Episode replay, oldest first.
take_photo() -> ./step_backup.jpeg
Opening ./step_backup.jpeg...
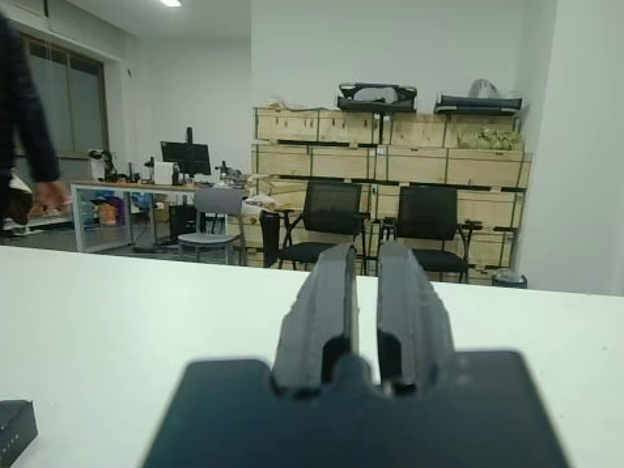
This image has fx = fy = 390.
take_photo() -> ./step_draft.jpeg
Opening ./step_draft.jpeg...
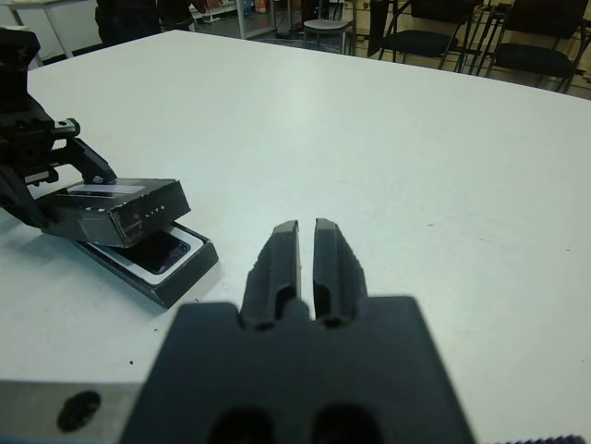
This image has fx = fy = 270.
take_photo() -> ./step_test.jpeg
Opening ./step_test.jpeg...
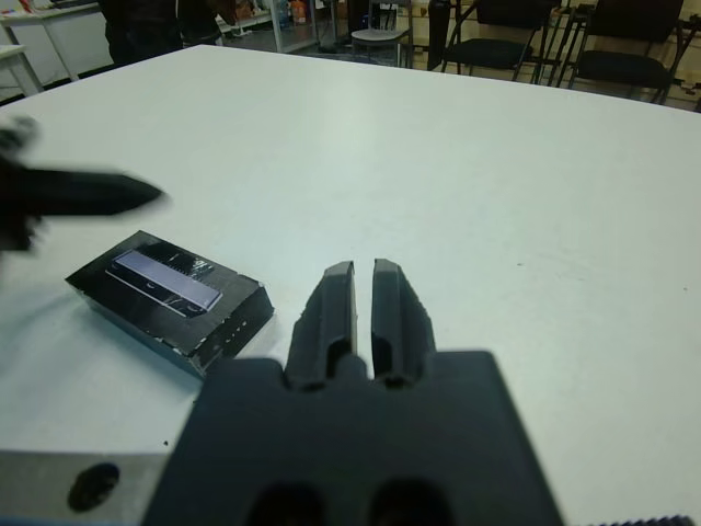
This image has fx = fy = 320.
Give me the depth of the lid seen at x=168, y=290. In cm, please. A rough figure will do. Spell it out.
eighteen centimetres
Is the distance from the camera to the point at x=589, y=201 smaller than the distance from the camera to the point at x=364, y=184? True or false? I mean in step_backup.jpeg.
true
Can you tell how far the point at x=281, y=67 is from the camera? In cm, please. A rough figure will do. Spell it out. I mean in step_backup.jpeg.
three hundred twenty-five centimetres
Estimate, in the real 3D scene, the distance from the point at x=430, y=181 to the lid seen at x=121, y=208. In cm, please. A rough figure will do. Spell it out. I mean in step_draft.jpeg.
twenty-six centimetres
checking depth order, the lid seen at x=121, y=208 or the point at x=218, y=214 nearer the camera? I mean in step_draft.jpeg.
the lid seen at x=121, y=208
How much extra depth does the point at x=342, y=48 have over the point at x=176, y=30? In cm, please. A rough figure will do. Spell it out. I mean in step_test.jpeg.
one hundred forty-four centimetres
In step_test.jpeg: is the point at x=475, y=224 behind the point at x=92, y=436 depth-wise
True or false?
true
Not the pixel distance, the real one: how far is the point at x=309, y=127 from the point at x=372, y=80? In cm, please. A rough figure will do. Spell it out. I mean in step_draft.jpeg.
twenty centimetres
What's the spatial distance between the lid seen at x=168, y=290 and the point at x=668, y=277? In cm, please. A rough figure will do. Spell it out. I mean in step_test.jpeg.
thirty-one centimetres
